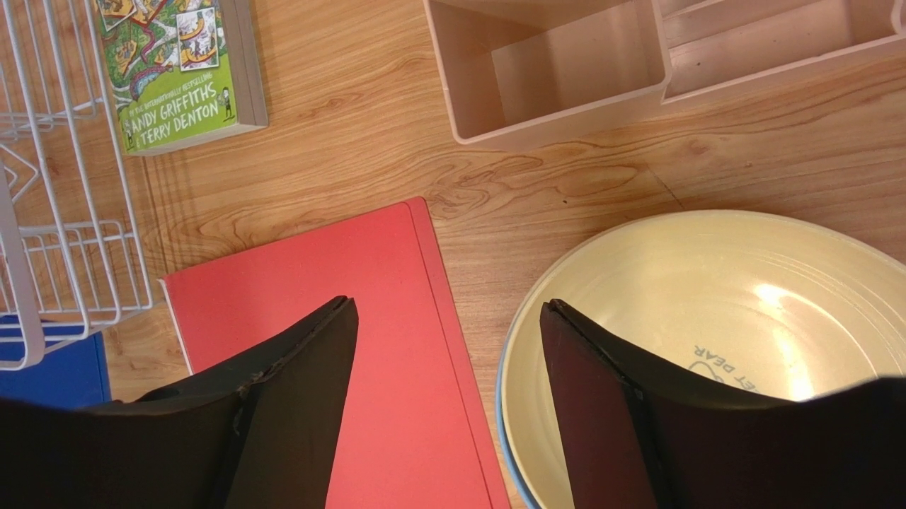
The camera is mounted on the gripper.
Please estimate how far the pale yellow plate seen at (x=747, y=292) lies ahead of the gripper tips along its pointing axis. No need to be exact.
0.05 m
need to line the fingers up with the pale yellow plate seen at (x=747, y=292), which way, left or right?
Right
